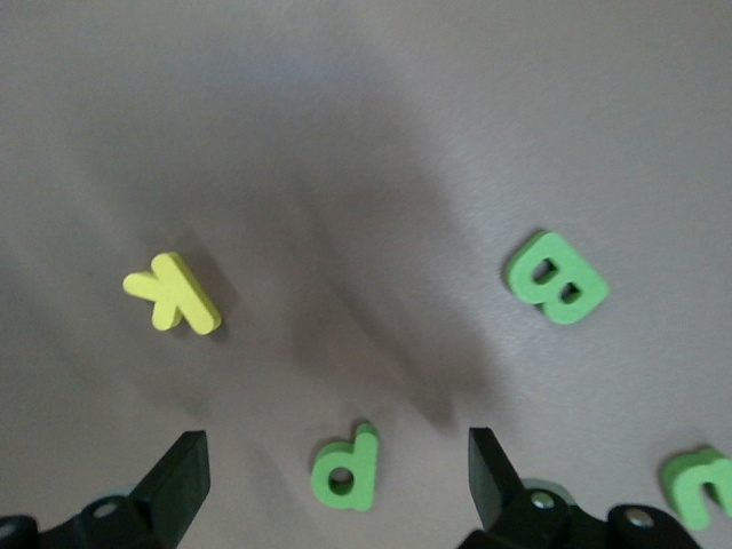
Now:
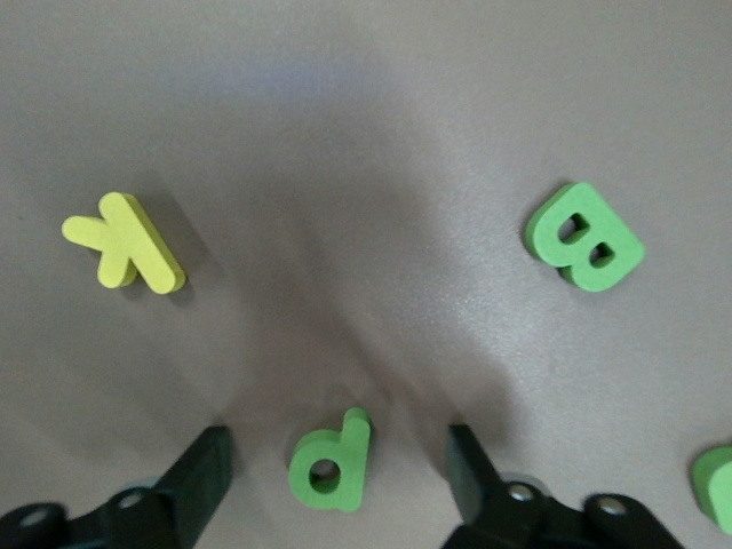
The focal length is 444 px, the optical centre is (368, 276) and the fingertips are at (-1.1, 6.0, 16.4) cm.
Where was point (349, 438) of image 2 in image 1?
[360, 449]
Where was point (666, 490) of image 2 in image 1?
[638, 491]
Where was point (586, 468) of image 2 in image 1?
[568, 473]
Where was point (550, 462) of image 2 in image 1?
[536, 468]
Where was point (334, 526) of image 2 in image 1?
[351, 523]
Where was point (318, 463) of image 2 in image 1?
[335, 471]
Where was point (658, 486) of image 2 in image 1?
[631, 488]
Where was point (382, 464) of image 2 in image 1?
[390, 470]
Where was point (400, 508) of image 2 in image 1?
[407, 507]
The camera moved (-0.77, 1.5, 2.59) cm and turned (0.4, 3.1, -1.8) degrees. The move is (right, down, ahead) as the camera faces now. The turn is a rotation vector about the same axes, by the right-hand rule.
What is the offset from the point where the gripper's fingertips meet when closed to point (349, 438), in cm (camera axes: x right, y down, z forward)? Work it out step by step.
Match in image 1: (360, 449)
Lens distortion: small
With the camera's turn undone = (360, 449) rotated by (-0.4, -3.1, 1.8) degrees = (330, 452)
Shift in x = 330 - 349 = -19 px
Pixels from centre = 330 - 368 = -38 px
Depth = (focal length * move right - pixels from centre * move ahead) / shift = (444 * (-0.77) - (-38) * 2.59) / (-19) = (-341.88 - (-98.42)) / (-19) = -243.46 / (-19) = 12.8 cm
Right of the camera = (x - centre x) * depth / focal length = (349 - 368) * 12.8 / 444 = -0.5 cm
Down from the camera = (y - centre y) * depth / focal length = (438 - 276) * 12.8 / 444 = 4.7 cm
Offset = (right, down, depth) - fingertips = (-0.5, 4.7, 12.8) - (-1.1, 6.0, 16.4) = (0.6, -1.3, -3.6) cm
Between the fingers? maybe
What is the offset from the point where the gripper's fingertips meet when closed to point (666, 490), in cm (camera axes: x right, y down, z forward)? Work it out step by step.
Match in image 1: (638, 491)
Lens distortion: small
With the camera's turn undone = (638, 491) rotated by (-0.4, -3.1, 1.8) degrees = (600, 496)
Shift in x = 600 - 666 = -66 px
Pixels from centre = 600 - 368 = 232 px
Depth = (focal length * move right - pixels from centre * move ahead) / shift = (444 * (-0.77) - 232 * 2.59) / (-66) = (-341.88 - 600.88) / (-66) = -942.76 / (-66) = 14.3 cm
Right of the camera = (x - centre x) * depth / focal length = (666 - 368) * 14.3 / 444 = 9.6 cm
Down from the camera = (y - centre y) * depth / focal length = (490 - 276) * 14.3 / 444 = 6.9 cm
Offset = (right, down, depth) - fingertips = (9.6, 6.9, 14.3) - (-1.1, 6.0, 16.4) = (10.7, 0.9, -2.1) cm
Between the fingers? no
